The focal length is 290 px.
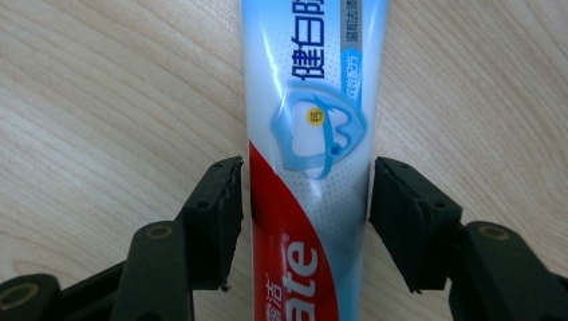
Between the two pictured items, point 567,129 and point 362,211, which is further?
point 567,129

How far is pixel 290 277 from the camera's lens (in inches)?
3.28

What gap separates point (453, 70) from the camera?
115 millimetres

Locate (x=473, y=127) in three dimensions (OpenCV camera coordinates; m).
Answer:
(0.078, -0.013, 0.119)

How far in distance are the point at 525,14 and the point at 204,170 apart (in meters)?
0.140

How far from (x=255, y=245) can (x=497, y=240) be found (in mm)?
60

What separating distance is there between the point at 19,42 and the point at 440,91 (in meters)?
0.164

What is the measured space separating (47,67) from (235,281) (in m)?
0.114

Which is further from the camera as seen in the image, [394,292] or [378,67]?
[394,292]

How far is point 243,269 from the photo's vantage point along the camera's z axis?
0.412 feet

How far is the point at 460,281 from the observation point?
2.59 inches

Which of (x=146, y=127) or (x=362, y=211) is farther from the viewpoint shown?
(x=146, y=127)

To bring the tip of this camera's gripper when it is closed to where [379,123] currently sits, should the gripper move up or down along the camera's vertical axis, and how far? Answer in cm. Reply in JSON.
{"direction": "up", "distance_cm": 2.1}

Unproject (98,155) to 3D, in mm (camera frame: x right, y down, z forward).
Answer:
(-74, -2, 116)

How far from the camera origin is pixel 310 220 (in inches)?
3.47

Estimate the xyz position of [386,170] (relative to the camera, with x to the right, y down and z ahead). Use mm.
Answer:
(30, 3, 86)

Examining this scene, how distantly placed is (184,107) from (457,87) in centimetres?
10.9

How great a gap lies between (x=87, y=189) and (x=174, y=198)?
0.036 metres

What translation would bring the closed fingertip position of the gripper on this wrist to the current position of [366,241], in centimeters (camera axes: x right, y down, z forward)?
(2.7, 2.9, 1.3)

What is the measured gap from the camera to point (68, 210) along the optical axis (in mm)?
120

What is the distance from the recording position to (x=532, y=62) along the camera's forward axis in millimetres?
115

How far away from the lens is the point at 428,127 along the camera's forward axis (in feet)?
0.388

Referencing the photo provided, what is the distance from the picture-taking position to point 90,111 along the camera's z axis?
0.114 meters

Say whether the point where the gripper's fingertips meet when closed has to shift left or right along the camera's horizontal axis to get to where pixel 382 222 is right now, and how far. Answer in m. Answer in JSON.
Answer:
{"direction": "right", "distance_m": 0.021}

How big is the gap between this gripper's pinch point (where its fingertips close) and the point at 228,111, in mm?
40
